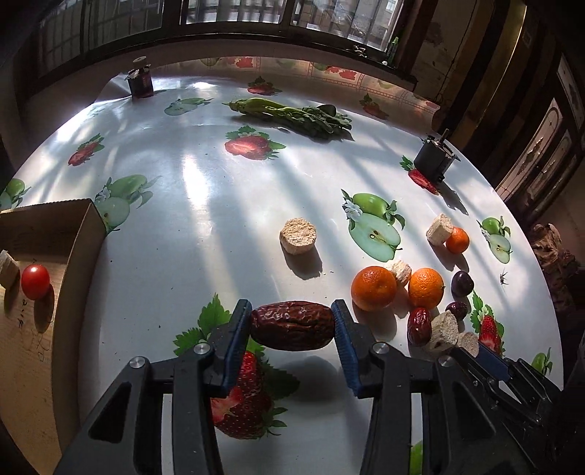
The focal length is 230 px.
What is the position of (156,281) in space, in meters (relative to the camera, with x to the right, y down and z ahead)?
(-0.098, 0.026, 0.140)

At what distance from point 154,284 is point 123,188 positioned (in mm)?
125

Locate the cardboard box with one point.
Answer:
(79, 234)

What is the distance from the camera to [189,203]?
185 mm

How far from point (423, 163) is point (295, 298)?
1.038 ft

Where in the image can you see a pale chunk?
[6, 269]

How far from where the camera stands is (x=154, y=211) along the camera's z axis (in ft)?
0.570

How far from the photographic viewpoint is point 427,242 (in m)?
0.221

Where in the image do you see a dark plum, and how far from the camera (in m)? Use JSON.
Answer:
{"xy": [461, 284], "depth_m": 0.176}

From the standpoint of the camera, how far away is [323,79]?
41.9cm

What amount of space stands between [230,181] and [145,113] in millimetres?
271

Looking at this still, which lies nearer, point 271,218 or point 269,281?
point 269,281

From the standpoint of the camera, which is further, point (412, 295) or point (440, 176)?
point (440, 176)

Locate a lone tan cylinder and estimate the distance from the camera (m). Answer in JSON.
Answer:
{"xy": [298, 235], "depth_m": 0.168}

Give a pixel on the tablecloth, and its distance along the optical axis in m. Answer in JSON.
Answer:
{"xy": [205, 205], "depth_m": 0.188}

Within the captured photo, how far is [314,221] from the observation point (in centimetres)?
20.1

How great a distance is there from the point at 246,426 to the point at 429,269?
0.177m

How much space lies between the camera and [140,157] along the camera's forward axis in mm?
213

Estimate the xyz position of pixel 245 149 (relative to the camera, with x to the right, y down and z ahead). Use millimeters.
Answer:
(-55, -116, 248)

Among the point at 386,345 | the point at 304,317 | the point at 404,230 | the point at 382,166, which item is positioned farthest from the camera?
the point at 382,166

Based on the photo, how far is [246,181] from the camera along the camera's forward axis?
0.215 m

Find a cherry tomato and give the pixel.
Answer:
(35, 281)

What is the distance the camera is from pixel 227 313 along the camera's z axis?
0.140 metres
